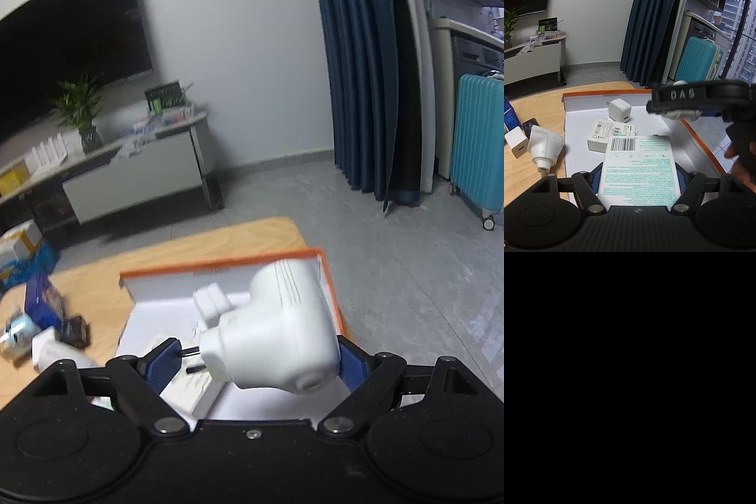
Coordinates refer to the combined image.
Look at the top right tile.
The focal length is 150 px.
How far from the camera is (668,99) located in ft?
0.376

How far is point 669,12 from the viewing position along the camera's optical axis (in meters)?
0.828

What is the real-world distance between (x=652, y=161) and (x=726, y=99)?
8.1 cm

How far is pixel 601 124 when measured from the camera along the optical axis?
0.844 ft

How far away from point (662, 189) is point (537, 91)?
4.399 feet

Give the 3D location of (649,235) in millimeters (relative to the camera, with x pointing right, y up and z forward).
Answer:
(7, -40, 42)

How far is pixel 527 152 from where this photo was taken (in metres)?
0.215

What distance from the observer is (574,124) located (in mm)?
285

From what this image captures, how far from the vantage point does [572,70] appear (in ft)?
4.920

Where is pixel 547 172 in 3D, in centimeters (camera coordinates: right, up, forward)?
(-12.6, -6.8, 18.6)

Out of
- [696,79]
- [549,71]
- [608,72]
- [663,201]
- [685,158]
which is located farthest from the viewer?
[608,72]

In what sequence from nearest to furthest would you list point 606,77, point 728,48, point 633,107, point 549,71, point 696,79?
1. point 633,107
2. point 549,71
3. point 696,79
4. point 606,77
5. point 728,48

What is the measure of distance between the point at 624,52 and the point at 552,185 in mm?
1651

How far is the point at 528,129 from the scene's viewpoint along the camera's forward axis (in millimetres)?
228

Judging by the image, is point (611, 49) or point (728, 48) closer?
point (611, 49)

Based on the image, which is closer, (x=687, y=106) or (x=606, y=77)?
(x=687, y=106)

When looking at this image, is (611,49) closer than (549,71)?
No

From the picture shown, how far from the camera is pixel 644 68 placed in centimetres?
125.9

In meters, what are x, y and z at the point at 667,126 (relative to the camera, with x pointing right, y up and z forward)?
(0.085, 0.000, 0.324)

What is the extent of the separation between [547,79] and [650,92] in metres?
1.350

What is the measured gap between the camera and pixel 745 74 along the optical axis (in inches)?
71.11

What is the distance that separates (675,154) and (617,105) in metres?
0.147

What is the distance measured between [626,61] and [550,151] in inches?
59.40
